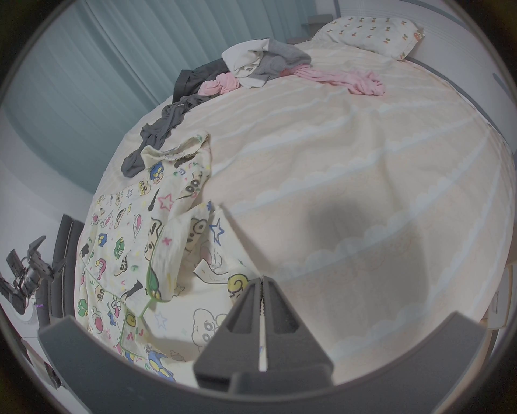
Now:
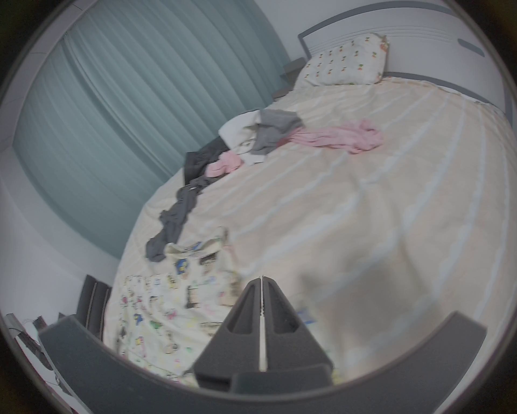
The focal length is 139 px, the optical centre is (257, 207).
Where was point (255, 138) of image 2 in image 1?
[258, 64]
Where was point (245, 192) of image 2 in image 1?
[235, 107]
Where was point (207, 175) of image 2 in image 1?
[199, 93]
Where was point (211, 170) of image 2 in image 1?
[204, 88]
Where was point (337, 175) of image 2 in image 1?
[332, 102]
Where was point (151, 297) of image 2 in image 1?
[120, 212]
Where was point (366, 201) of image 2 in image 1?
[355, 123]
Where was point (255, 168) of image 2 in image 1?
[251, 91]
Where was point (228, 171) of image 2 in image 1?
[222, 92]
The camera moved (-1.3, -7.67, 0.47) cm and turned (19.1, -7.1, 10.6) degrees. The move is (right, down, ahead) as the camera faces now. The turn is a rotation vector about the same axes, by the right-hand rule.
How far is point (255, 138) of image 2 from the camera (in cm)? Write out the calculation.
Same point in image 1: (258, 64)
Lens distortion: too large to triangulate
Estimated depth ≈ 39.5 cm
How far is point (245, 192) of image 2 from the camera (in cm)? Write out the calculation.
Same point in image 1: (235, 107)
Lens distortion: too large to triangulate
Estimated depth ≈ 32.6 cm
